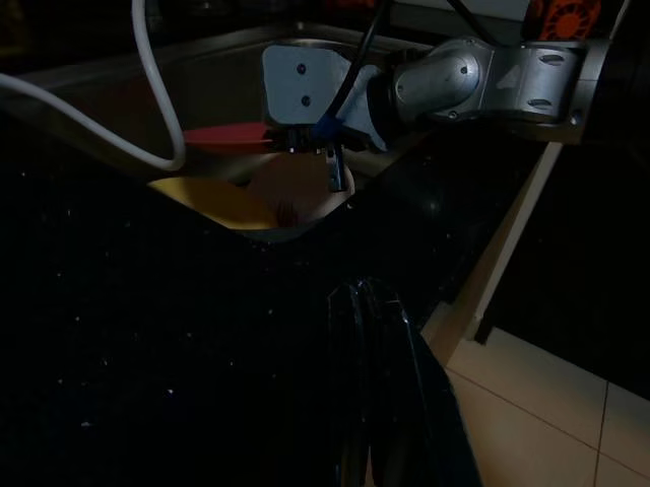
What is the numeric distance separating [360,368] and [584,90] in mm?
245

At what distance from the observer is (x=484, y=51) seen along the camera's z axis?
0.265 meters

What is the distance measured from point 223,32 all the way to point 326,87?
1.201 ft

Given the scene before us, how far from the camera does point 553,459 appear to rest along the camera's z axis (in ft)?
2.789

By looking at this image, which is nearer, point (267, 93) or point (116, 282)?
point (116, 282)

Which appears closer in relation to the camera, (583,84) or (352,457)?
(352,457)

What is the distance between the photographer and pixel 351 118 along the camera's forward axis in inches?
11.65

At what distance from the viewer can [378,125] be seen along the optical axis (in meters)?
0.306

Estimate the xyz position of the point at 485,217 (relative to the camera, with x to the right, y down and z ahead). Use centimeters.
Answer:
(8.6, -1.3, 22.5)

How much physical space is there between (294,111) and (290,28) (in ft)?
1.518

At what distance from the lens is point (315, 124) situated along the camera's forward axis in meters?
0.286

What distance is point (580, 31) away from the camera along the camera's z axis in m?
0.508

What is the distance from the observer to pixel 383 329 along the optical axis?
81 millimetres

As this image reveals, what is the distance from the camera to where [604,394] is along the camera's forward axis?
3.084 ft

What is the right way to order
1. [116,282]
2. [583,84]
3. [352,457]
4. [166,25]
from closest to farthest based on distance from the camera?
[352,457], [116,282], [583,84], [166,25]

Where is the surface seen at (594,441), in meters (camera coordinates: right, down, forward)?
(0.566, 0.426, 0.875)

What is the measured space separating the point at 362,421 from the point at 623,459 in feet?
3.553
